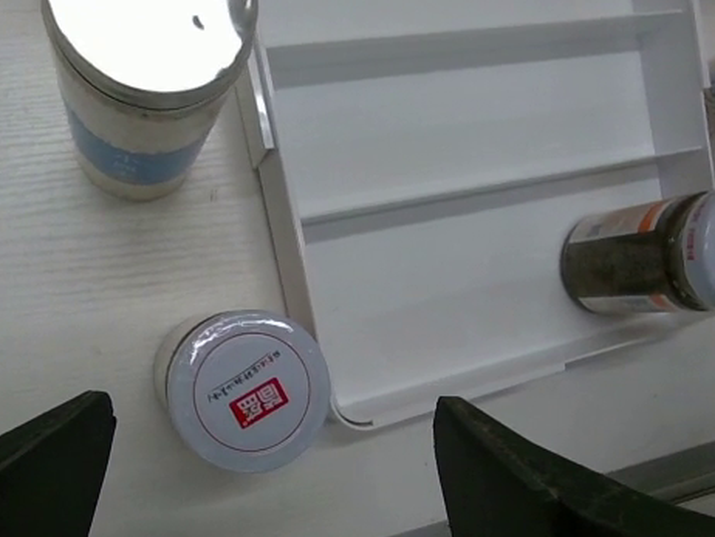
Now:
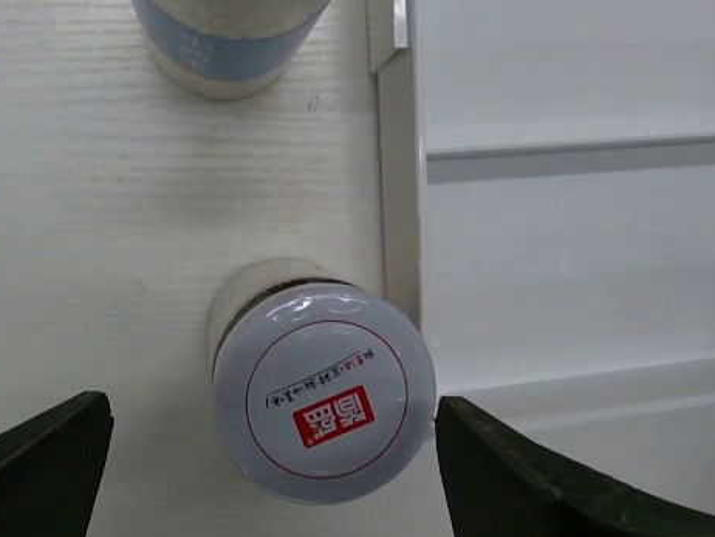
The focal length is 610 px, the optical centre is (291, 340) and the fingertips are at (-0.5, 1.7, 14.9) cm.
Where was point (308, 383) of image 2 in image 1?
[237, 380]
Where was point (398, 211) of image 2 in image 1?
[288, 265]
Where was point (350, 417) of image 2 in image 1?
[270, 401]
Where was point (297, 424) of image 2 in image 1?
[234, 412]
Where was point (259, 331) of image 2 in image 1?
[195, 348]
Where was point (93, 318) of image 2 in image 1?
[60, 381]
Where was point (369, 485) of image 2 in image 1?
[293, 452]
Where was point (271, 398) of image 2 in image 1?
[212, 394]
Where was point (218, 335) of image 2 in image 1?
[165, 373]
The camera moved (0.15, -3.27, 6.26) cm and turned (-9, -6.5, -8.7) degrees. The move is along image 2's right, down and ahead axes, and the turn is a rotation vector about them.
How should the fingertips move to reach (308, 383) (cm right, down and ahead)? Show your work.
In image 1: (237, 380)
Lens distortion: small
Corrected for the turn = (237, 380) rotated by (9, 6.5, 8.7) degrees = (308, 281)
Disparity in y = 281 - 383 = -102 px
Pixels from centre = 281 - 340 = -59 px
Depth = (focal length * move down - pixels from centre * move ahead) / disparity = (610 * (-3.27) - (-59) * 6.26) / (-102) = (-1994.7 - (-369.34)) / (-102) = -1625.36 / (-102) = 15.9 cm
Right of the camera = (x - centre x) * depth / focal length = (308 - 291) * 15.9 / 610 = 0.4 cm
Down from the camera = (y - centre y) * depth / focal length = (383 - 340) * 15.9 / 610 = 1.1 cm
Offset = (right, down, depth) - fingertips = (0.4, 1.1, 15.9) - (-0.5, 1.7, 14.9) = (0.9, -0.6, 1.0) cm
Between the fingers? maybe
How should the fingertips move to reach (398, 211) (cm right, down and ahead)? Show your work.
In image 1: (288, 265)
Lens distortion: small
Corrected for the turn = (288, 265) rotated by (9, 6.5, 8.7) degrees = (378, 170)
Disparity in y = 170 - 211 = -41 px
Pixels from centre = 170 - 340 = -170 px
Depth = (focal length * move down - pixels from centre * move ahead) / disparity = (610 * (-3.27) - (-170) * 6.26) / (-41) = (-1994.7 - (-1064.2)) / (-41) = -930.5 / (-41) = 22.7 cm
Right of the camera = (x - centre x) * depth / focal length = (398 - 291) * 22.7 / 610 = 4.0 cm
Down from the camera = (y - centre y) * depth / focal length = (211 - 340) * 22.7 / 610 = -4.8 cm
Offset = (right, down, depth) - fingertips = (4.0, -4.8, 22.7) - (-0.5, 1.7, 14.9) = (4.5, -6.5, 7.8) cm
Between the fingers? no
